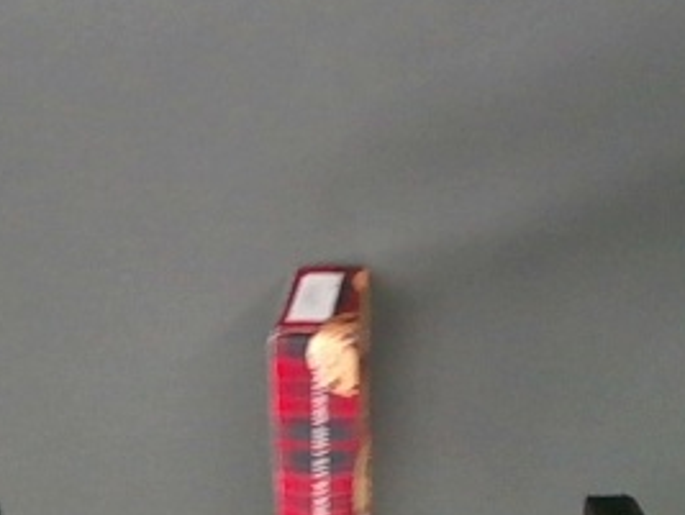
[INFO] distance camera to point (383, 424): 59.3 centimeters.
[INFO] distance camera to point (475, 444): 59.4 centimeters.
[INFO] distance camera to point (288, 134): 53.0 centimeters.
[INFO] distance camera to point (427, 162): 53.2 centimeters.
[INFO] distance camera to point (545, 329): 56.4 centimeters.
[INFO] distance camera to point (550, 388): 57.8 centimeters.
